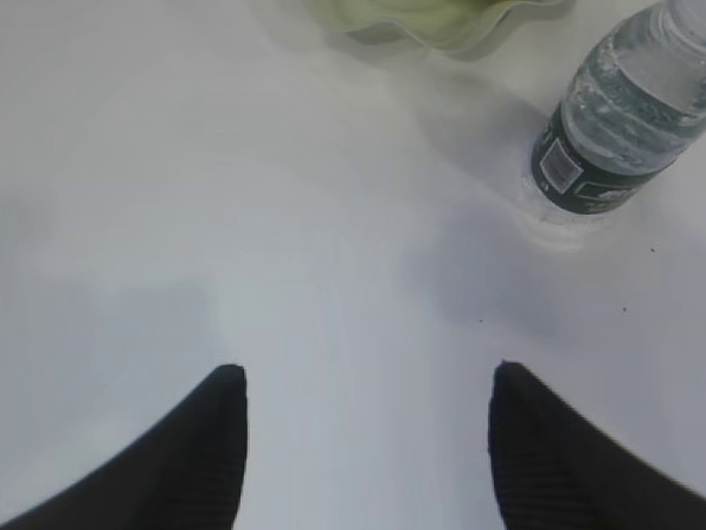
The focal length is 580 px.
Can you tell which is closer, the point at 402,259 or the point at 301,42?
the point at 402,259

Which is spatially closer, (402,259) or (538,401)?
(538,401)

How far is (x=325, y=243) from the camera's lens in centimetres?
34.8

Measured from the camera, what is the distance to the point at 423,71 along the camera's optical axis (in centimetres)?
37.8

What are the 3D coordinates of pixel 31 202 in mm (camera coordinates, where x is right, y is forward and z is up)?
(-195, 357, 38)

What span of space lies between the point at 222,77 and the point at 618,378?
30.1 centimetres

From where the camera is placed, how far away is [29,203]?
1.171 feet

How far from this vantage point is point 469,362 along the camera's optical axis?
1.078 feet

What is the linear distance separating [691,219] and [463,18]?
190 millimetres

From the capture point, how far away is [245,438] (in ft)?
0.394

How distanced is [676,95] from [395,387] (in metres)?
0.196

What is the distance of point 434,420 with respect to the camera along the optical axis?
12.62 inches

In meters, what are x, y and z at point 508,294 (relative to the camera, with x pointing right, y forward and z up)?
(0.091, 0.339, -0.017)

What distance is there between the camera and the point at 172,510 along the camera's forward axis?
3.13 inches

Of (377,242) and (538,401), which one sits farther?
(377,242)

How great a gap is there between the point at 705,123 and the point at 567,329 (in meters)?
0.135

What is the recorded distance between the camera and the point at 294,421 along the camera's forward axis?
1.055ft
